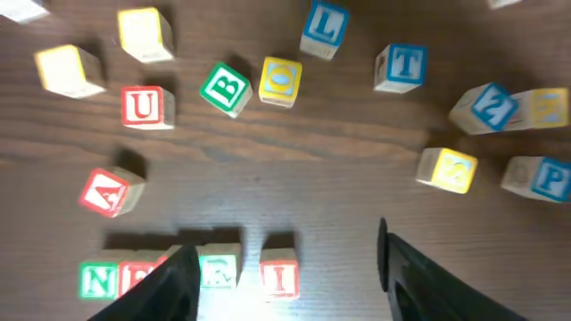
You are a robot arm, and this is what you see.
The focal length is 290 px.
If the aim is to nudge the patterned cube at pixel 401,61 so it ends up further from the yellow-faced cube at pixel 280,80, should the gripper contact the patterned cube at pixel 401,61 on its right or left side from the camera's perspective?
left
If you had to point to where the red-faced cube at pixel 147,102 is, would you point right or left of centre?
left
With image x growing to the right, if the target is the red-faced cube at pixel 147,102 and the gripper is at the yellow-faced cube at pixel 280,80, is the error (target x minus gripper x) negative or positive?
negative
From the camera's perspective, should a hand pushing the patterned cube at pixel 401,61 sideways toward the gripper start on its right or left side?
right
